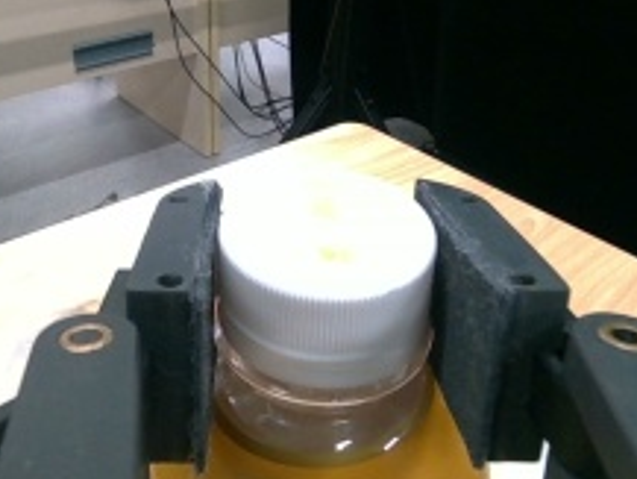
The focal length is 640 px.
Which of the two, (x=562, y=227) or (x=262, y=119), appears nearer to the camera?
(x=562, y=227)

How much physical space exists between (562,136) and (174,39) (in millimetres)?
953

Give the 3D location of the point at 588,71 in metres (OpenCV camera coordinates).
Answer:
(0.544, -0.342, 1.334)

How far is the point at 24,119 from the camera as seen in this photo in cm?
197.4

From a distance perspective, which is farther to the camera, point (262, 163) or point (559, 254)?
point (262, 163)

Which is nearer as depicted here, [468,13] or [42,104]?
[468,13]

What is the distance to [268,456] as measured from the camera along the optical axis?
3.26 inches

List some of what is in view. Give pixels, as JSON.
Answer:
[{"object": "white cap", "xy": [327, 286]}]

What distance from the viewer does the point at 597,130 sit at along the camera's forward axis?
136.8cm

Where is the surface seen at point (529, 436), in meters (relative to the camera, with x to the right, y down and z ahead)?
(0.024, 0.023, 0.079)

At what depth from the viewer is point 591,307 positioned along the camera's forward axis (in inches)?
19.54

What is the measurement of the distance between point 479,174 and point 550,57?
36.6cm

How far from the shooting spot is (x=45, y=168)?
172.6cm

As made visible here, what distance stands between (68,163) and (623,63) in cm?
140.3

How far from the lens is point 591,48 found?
1.309 m

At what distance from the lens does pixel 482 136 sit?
5.274 feet

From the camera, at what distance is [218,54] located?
1.693 m

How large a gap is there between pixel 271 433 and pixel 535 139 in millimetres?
1519
